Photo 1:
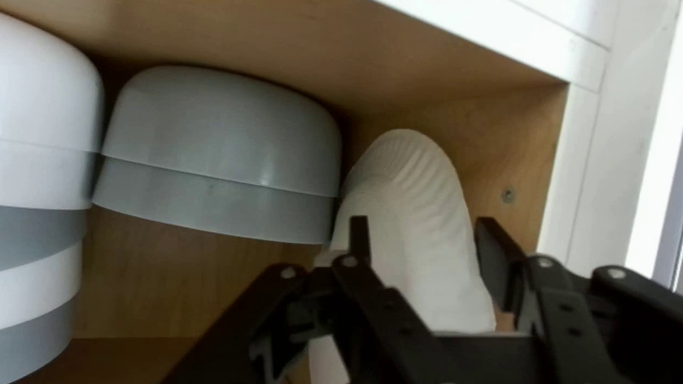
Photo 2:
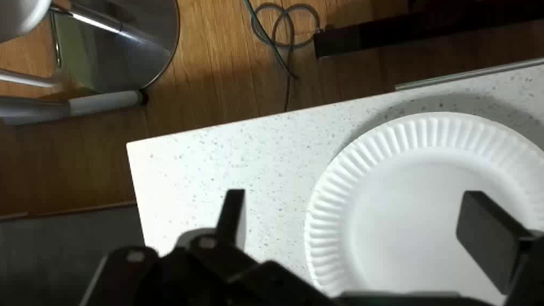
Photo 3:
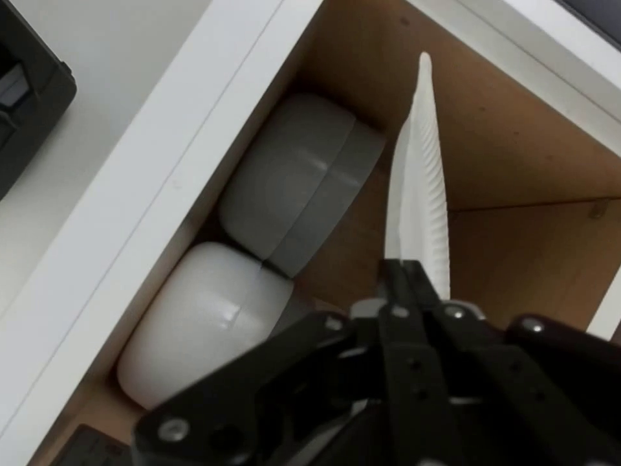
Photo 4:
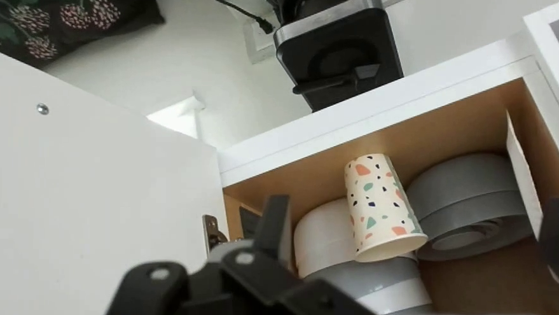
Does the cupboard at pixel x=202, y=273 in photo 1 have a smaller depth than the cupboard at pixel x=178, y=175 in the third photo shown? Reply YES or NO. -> NO
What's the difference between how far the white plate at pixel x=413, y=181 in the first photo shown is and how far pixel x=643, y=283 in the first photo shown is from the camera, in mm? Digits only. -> 93
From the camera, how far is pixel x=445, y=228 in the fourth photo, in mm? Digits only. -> 558
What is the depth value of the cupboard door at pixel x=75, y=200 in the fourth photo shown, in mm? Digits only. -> 365
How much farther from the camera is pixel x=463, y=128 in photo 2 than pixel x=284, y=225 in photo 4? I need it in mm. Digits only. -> 198
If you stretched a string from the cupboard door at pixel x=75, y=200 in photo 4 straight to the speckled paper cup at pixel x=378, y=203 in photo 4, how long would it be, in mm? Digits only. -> 301
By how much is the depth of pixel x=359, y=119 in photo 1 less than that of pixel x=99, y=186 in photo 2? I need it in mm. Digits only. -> 1197
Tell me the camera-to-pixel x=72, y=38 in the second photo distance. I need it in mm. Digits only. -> 1504
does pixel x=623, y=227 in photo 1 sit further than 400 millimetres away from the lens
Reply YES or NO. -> NO
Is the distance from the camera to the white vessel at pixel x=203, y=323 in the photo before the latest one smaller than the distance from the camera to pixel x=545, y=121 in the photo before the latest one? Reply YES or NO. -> NO
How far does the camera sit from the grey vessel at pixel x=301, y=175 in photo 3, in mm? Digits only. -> 401
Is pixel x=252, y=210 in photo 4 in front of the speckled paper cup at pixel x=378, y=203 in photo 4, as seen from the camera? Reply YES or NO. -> NO
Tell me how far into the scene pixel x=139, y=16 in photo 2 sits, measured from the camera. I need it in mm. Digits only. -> 1426
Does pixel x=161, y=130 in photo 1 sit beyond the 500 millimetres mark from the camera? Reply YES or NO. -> NO
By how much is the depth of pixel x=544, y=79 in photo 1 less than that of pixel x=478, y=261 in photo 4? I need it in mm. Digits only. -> 538
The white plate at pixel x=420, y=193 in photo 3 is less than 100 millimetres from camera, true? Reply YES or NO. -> NO
